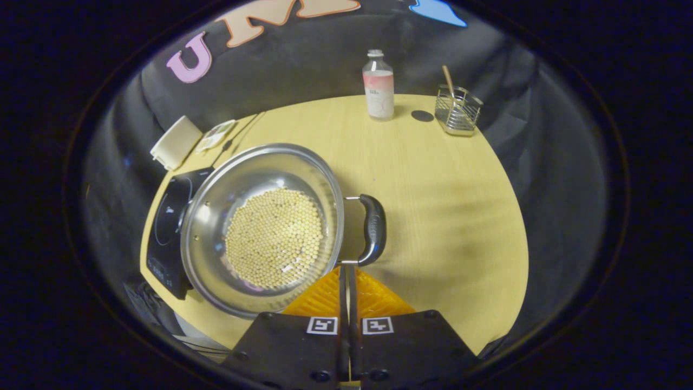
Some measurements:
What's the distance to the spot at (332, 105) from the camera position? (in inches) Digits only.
17.2
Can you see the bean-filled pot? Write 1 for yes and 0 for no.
1
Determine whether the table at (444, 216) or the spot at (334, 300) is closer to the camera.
spot at (334, 300)
